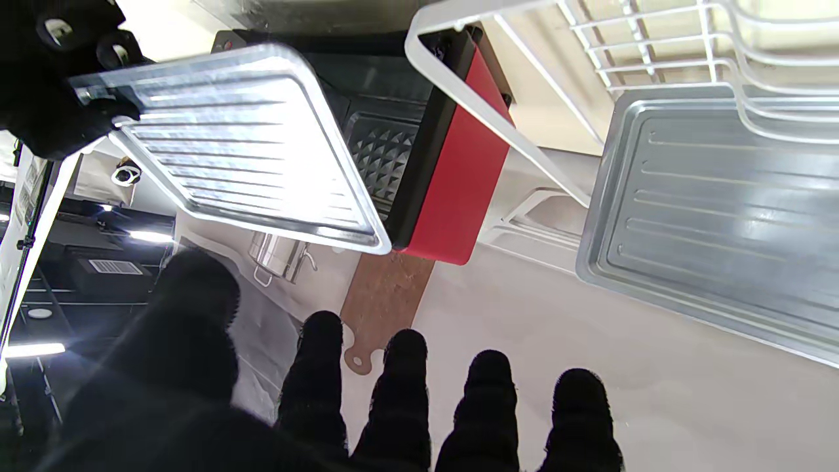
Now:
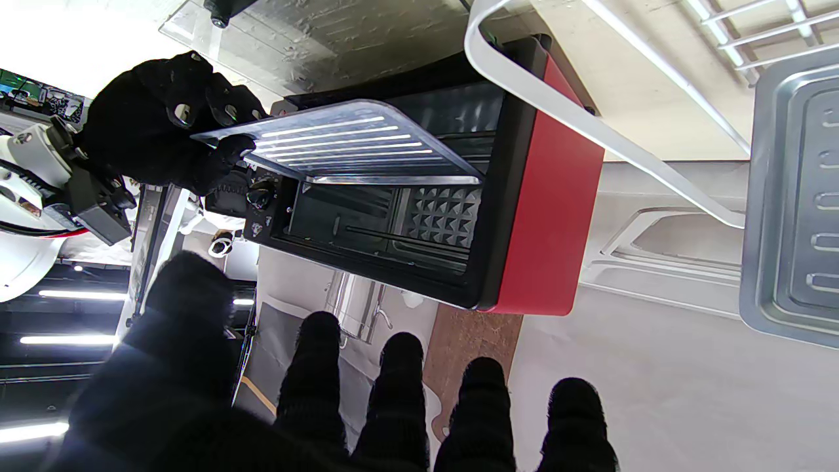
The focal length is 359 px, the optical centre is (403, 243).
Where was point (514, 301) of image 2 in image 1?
[424, 248]
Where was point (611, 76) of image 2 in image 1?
[523, 73]
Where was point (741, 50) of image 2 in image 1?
[611, 75]
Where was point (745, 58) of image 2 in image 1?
[613, 82]
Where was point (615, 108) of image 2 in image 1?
[524, 98]
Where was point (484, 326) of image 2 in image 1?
[400, 274]
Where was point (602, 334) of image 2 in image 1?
[492, 285]
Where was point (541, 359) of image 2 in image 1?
[443, 303]
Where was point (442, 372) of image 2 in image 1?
[358, 310]
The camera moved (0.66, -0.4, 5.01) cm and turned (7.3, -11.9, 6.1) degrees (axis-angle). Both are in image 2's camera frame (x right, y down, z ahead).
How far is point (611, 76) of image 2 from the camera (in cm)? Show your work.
In image 1: (523, 73)
Lens distortion: small
Corrected for the turn = (523, 73) rotated by (-7.3, 11.9, -6.1) degrees = (586, 98)
Parallax in x = 586 - 611 = -25 px
Pixels from centre = 586 - 403 = 183 px
Depth = (focal length · move right - pixels from centre · move ahead) / parallax = (359 · 0.66 - 183 · 5.01) / (-25) = (236.94 - 916.83) / (-25) = -679.89 / (-25) = 27.2 cm
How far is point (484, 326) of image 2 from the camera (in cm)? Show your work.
In image 1: (400, 274)
Lens distortion: small
Corrected for the turn = (400, 274) rotated by (-7.3, 11.9, -6.1) degrees = (482, 318)
Parallax in y = 318 - 326 = -8 px, too small to triangulate
Depth ≈ 54.5 cm
